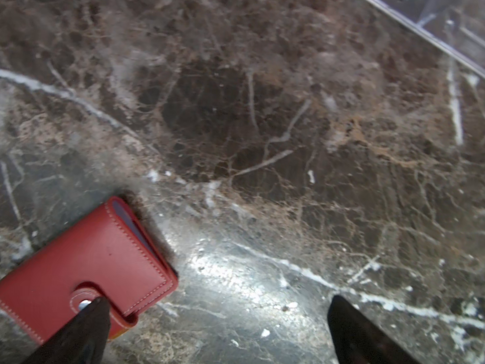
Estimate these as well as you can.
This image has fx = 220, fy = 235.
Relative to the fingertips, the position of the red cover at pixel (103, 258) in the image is higher.
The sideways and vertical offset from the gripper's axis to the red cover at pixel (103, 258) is 77 mm to the left and 25 mm down.
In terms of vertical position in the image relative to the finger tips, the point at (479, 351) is further down.
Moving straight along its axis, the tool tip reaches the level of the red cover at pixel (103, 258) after 52 mm.
